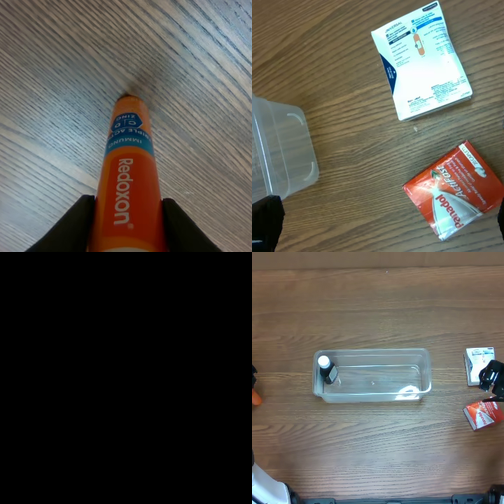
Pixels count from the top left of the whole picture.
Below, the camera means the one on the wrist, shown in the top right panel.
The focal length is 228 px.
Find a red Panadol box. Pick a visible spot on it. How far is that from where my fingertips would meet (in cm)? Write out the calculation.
Where the fingertips would meet: pixel (387, 208), depth ≈ 9.5 cm
Red Panadol box: pixel (456, 189), depth ≈ 23.3 cm
Forward = object depth - fingertip depth = 23.3 - 9.5 = 13.8 cm
Right of the fingertips ≈ 7.1 cm
Down from the fingertips ≈ 3.1 cm
Straight-line distance = √(forward² + right² + down²) = √(13.8² + 7.1² + 3.1²) = 15.8 cm
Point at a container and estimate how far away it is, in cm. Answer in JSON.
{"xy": [289, 151], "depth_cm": 25.2}
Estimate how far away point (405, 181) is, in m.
0.281
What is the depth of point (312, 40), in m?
0.324
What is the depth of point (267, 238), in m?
0.084
